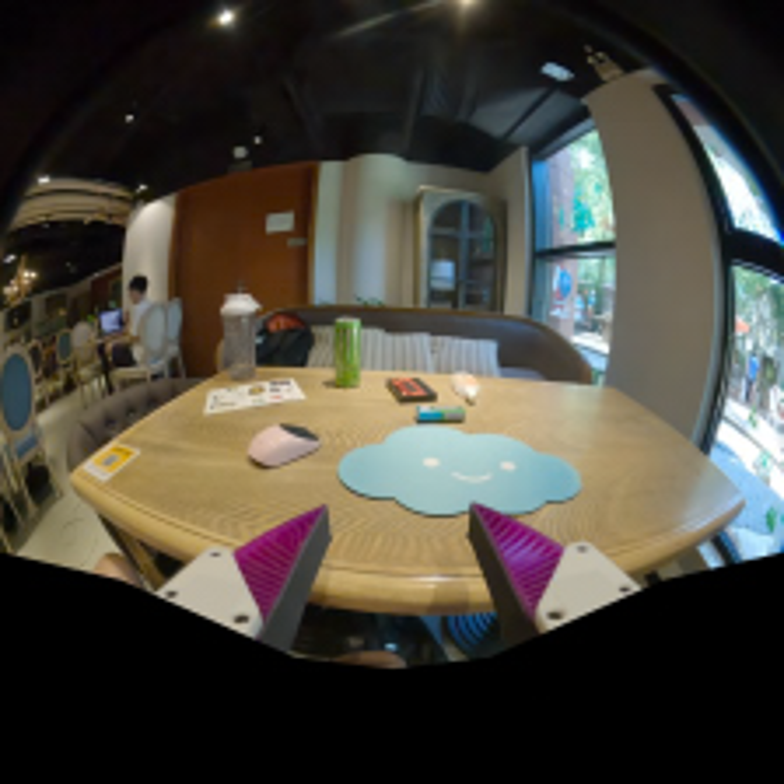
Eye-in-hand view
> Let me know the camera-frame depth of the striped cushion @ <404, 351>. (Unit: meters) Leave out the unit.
1.518
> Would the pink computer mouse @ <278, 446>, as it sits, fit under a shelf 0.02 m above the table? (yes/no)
No
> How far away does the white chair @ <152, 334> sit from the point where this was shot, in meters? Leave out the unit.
2.116
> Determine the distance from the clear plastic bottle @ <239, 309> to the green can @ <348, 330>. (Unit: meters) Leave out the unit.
0.286
